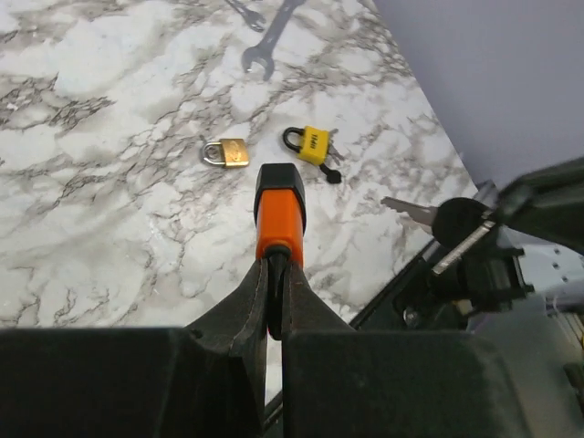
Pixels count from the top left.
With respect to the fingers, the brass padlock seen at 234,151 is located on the left.
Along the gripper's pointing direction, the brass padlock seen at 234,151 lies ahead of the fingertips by 11 in.
